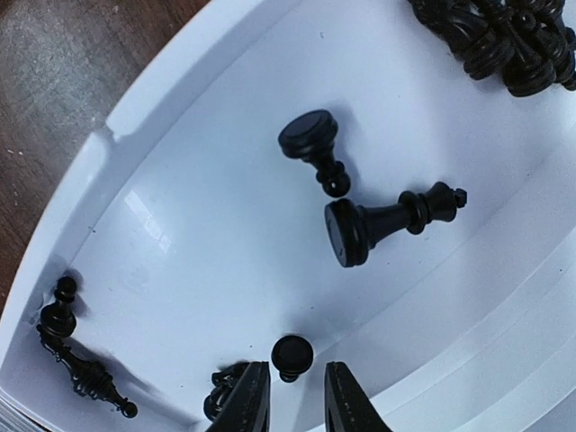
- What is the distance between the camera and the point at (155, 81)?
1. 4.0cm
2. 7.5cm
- 1
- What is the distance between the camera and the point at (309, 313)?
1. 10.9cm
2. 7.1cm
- 1
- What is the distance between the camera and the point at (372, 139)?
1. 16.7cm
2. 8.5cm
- 2
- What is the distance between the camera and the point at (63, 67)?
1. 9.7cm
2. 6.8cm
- 2
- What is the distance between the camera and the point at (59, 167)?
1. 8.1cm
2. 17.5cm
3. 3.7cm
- 1
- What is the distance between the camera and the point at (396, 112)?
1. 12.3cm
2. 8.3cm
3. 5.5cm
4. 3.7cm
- 2
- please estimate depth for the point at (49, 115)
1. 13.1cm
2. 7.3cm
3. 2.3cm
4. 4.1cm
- 2
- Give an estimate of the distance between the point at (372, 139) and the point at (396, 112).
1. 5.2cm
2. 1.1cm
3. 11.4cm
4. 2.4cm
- 2
